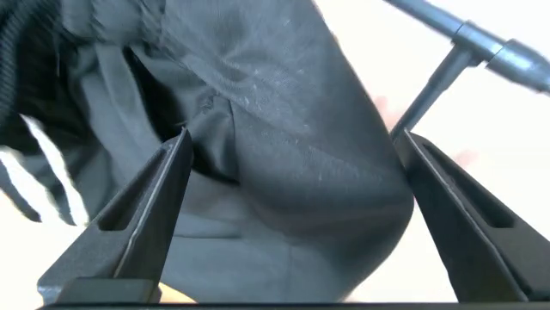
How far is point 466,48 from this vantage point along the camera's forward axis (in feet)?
0.885

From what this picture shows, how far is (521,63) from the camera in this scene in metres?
0.246

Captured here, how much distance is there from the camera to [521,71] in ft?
0.810
